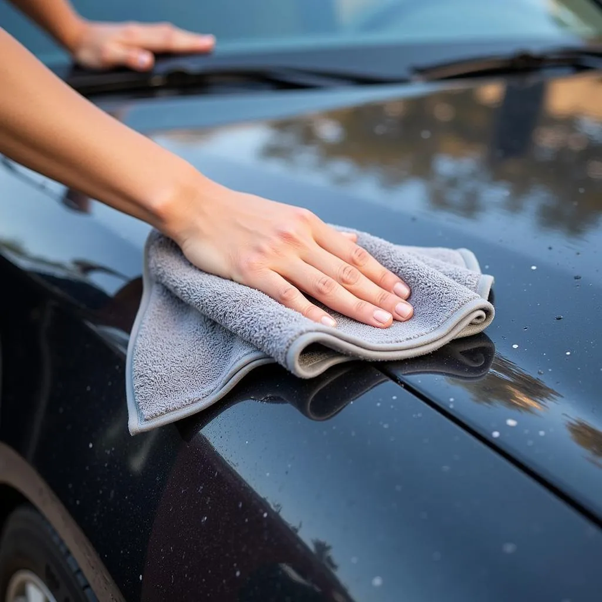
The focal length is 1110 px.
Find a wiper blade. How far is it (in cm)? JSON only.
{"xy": [214, 75], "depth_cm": 146.7}
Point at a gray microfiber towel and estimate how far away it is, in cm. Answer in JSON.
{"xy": [261, 330], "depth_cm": 86.8}
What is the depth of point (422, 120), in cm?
133.2
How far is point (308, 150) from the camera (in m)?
1.241
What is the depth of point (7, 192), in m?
1.230
